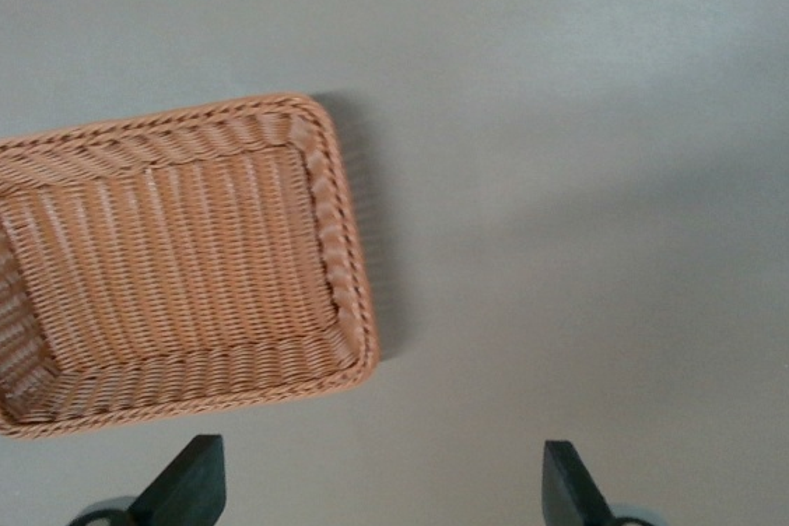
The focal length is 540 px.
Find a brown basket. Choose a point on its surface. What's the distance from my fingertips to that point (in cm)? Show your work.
Where the fingertips would meet: at (384, 469), depth: about 16.4 cm
Brown basket: at (164, 262), depth: about 48.7 cm
Ahead = object depth - fingertip depth = 48.7 - 16.4 = 32.3 cm
Right of the fingertips: about -21.9 cm
Down from the fingertips: about -6.5 cm
Distance = sqrt(ahead^2 + right^2 + down^2) = sqrt(32.3^2 + (-21.9)^2 + (-6.5)^2) = 39.6 cm
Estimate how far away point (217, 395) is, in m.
0.46
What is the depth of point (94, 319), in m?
0.50
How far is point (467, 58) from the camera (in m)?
0.46
